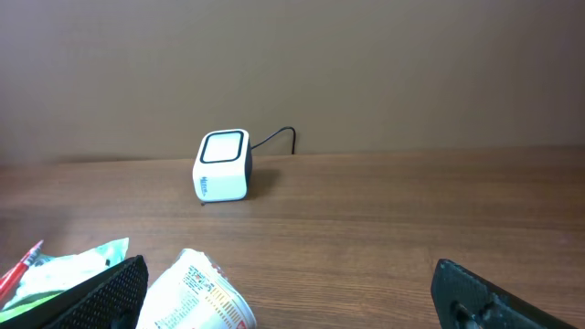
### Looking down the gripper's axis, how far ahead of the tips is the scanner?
0.370 meters

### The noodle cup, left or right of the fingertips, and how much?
Left: 0.073 meters

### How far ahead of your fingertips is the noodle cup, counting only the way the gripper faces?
0.095 meters

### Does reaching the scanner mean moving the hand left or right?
Left

